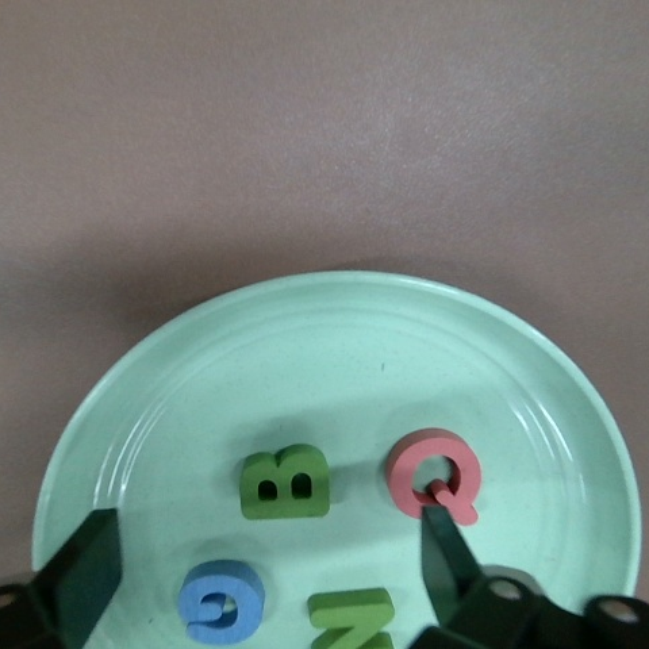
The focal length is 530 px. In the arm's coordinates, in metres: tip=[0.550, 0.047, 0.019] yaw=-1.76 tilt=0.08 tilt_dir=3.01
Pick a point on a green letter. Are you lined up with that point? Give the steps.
Green letter: pixel (284, 486)
Going straight down, the gripper lands at: (272, 493)
Gap right in the picture ≈ 0.005 m
Gap up in the picture ≈ 0.002 m
Picture right, in the arm's axes = (cos(yaw), sin(yaw)) = (cos(-1.76), sin(-1.76)) = (-0.188, -0.982)
Picture up, in the arm's axes = (-sin(yaw), cos(yaw)) = (0.982, -0.188)
Move = gap right * picture right + gap up * picture up = 0.005 * (-0.188, -0.982) + 0.002 * (0.982, -0.188) = (0.001, -0.005) m
Target = tip + move = (0.550, 0.047) + (0.001, -0.005) = (0.551, 0.042) m
Length of the move = sqrt(0.001^2 + (-0.005)^2) = 0.005 m
Lined up (within 0.02 m)? 0.005 < 0.02, so yes
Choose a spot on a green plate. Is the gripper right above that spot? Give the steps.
Green plate: pixel (342, 364)
Going straight down, the gripper lands at: (272, 493)
Gap right in the picture ≈ 0.025 m
Gap up in the picture ≈ 0.044 m
Picture right, in the arm's axes = (cos(yaw), sin(yaw)) = (cos(-1.76), sin(-1.76)) = (-0.188, -0.982)
Picture up, in the arm's axes = (-sin(yaw), cos(yaw)) = (0.982, -0.188)
Move = gap right * picture right + gap up * picture up = 0.025 * (-0.188, -0.982) + 0.044 * (0.982, -0.188) = (0.039, -0.033) m
Target = tip + move = (0.550, 0.047) + (0.039, -0.033) = (0.589, 0.014) m
Length of the move = sqrt(0.039^2 + (-0.033)^2) = 0.051 m
Lined up (within 0.02 m)? 0.051 >= 0.02, so no
